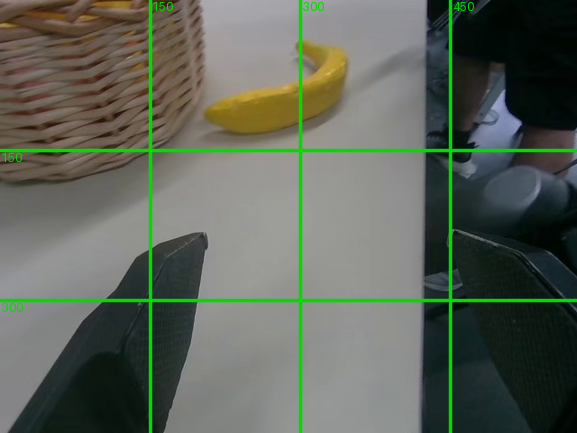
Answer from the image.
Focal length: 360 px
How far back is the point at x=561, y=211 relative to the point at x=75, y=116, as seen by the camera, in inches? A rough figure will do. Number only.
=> 6
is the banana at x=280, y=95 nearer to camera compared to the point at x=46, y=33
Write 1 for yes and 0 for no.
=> 0
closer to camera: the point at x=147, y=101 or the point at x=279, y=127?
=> point at x=147, y=101
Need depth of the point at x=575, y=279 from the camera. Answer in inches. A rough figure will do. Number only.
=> 3
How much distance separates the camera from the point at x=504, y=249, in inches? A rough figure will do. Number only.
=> 3
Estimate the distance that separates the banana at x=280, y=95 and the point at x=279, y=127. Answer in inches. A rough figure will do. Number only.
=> 1
